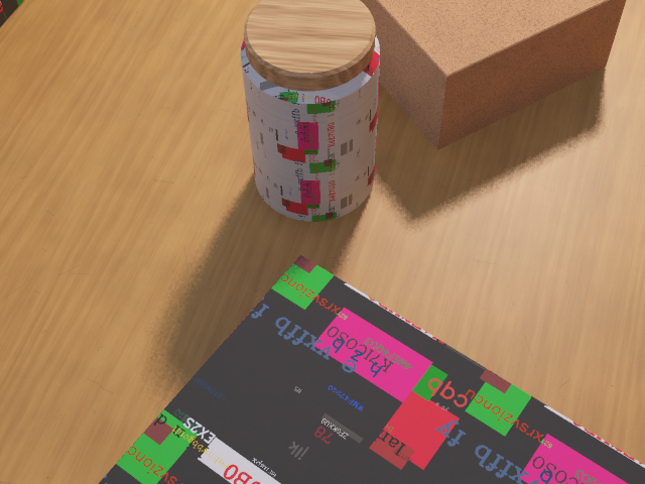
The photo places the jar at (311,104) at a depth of 580 mm.
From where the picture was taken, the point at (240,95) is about 751 mm away.
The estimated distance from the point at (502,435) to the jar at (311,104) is 214 mm.
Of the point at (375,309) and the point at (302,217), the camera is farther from the point at (302,217).
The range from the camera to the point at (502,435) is 534 mm.
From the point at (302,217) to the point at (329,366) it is 146 mm.
